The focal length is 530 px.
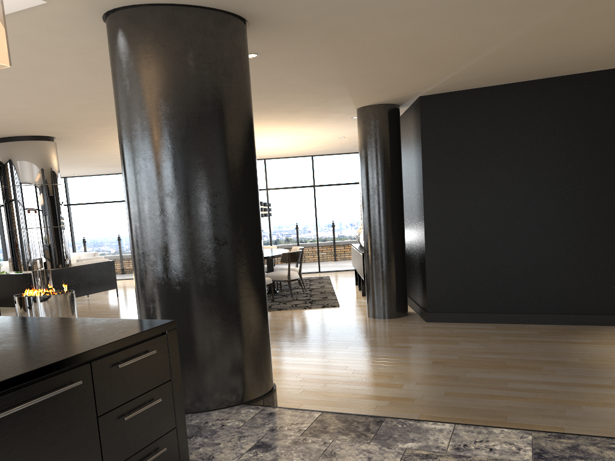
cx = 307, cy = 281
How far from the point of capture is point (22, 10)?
3.08 meters

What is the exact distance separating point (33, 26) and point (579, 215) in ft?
17.7

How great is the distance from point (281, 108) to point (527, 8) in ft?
11.3

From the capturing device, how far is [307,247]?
12.5 meters

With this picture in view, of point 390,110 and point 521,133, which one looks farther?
point 390,110

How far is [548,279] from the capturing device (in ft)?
19.8

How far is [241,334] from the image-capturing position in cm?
352

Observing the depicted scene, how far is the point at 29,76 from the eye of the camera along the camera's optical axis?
4424mm

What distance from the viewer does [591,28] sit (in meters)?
4.13

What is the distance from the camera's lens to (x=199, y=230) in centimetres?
332

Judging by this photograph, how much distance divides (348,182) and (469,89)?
6.33 meters

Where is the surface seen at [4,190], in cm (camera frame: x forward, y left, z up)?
(736, 421, 126)

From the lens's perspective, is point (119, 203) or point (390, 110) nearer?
point (390, 110)

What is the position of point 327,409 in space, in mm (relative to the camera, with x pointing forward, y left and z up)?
(3945, -145, -956)

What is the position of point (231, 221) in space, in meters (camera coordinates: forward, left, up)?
(3.42, 0.49, 0.38)

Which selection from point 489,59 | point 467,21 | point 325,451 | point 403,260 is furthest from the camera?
point 403,260

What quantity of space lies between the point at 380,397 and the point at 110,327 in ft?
8.32

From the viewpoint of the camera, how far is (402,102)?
664 centimetres

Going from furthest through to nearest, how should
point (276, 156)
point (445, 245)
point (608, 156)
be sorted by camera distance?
1. point (276, 156)
2. point (445, 245)
3. point (608, 156)

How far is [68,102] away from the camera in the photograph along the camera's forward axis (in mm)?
5434

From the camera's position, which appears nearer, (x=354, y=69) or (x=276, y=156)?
(x=354, y=69)

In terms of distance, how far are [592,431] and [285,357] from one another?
2.94 m

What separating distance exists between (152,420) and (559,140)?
544cm
